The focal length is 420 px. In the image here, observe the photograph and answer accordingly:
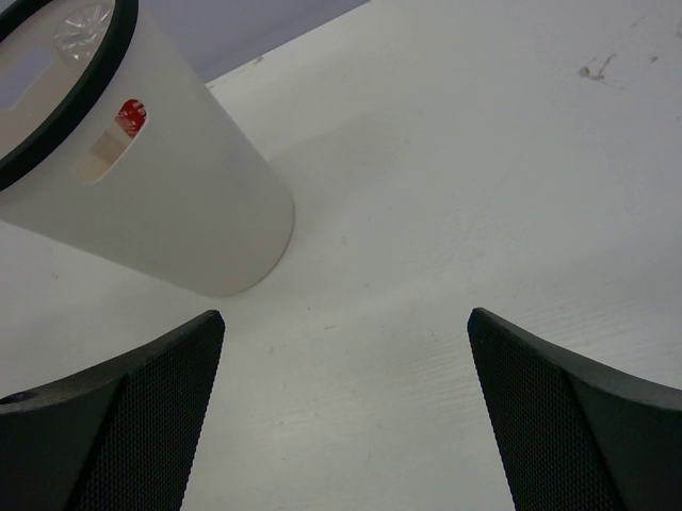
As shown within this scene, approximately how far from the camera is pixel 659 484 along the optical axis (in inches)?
2.45

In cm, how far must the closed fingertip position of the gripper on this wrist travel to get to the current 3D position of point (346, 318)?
23.9

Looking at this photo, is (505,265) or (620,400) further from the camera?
(505,265)

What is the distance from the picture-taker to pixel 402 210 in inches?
16.07

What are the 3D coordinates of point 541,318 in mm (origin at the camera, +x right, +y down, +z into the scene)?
(149, 44, 324)

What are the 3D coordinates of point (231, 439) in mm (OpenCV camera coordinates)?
(-108, 162, 382)

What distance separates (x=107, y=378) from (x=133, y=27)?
0.807ft

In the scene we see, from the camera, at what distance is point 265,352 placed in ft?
1.326

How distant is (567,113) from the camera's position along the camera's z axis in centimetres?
38.2

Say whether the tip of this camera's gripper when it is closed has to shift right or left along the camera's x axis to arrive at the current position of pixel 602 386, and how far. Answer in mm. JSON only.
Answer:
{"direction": "right", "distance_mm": 49}

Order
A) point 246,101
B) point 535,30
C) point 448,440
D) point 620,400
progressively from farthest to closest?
point 246,101
point 535,30
point 448,440
point 620,400

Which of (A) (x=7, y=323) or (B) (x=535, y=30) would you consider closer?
(B) (x=535, y=30)

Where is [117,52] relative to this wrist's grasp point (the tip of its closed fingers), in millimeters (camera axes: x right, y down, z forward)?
(-133, -139, 90)

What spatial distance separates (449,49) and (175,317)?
42.7 centimetres

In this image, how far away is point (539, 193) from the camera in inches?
14.29

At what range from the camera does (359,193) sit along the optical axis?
1.428 ft

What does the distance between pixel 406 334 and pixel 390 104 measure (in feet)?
0.856

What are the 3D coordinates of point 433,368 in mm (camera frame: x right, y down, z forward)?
(68, 87, 340)

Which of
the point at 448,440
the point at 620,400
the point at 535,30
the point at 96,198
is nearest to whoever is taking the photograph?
the point at 620,400

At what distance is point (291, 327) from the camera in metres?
0.404

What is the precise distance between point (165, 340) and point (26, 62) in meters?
0.364

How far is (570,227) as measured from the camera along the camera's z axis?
342 millimetres

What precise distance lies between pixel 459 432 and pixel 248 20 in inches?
22.98

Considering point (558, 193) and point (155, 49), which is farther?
point (558, 193)

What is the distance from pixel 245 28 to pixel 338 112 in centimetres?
22.9

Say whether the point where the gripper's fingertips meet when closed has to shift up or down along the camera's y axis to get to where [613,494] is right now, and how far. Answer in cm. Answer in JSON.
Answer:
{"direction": "down", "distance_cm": 2.2}

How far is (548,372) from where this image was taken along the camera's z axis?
91 mm
